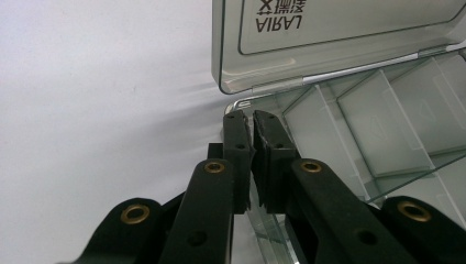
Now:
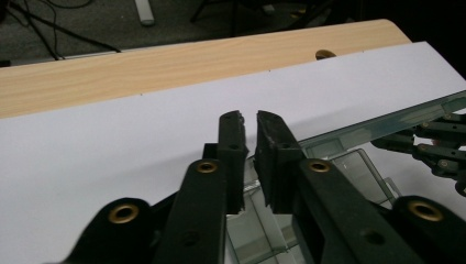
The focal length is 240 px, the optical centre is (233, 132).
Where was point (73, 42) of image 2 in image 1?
out of view
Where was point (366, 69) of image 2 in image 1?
out of view
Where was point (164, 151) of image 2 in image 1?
[130, 23]
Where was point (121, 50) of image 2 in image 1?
out of view
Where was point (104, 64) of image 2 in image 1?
out of view
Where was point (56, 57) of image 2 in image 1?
out of view
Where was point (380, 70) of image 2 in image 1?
out of view
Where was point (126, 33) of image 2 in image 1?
out of view
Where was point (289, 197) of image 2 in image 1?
on the gripper
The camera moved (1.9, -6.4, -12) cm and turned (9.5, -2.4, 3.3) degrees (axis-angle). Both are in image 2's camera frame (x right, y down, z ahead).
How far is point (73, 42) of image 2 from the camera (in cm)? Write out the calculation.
Same point in image 1: out of view, so can't triangulate
Depth by eye ~ 112.1 cm
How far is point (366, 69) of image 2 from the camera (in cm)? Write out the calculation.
Same point in image 1: out of view, so can't triangulate
Depth by eye ~ 42.9 cm
